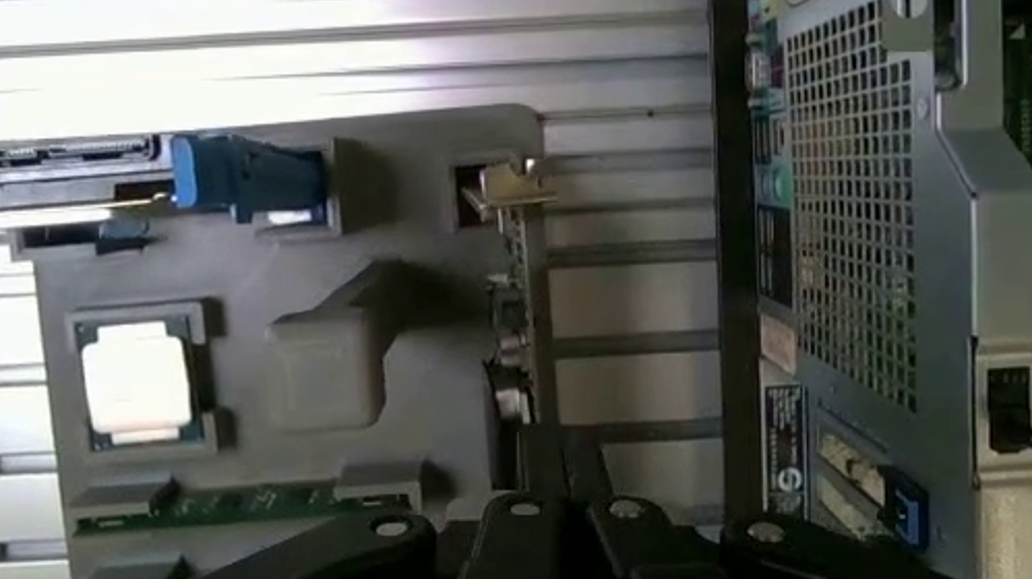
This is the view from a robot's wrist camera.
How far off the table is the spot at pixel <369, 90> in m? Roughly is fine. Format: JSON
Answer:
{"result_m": 0.00}
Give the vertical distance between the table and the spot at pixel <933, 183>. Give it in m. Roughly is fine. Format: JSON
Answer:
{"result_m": 0.16}
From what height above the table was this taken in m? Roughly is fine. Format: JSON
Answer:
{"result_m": 0.35}
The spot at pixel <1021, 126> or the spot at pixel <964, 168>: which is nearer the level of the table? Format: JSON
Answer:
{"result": "spot at pixel <1021, 126>"}
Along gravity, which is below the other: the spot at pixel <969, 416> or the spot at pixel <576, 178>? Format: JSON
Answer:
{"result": "spot at pixel <576, 178>"}
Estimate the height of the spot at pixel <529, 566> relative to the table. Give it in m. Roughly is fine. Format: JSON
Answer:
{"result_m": 0.26}
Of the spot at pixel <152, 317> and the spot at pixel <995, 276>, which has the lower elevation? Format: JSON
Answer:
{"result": "spot at pixel <152, 317>"}
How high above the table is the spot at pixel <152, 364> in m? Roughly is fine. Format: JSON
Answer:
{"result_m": 0.02}
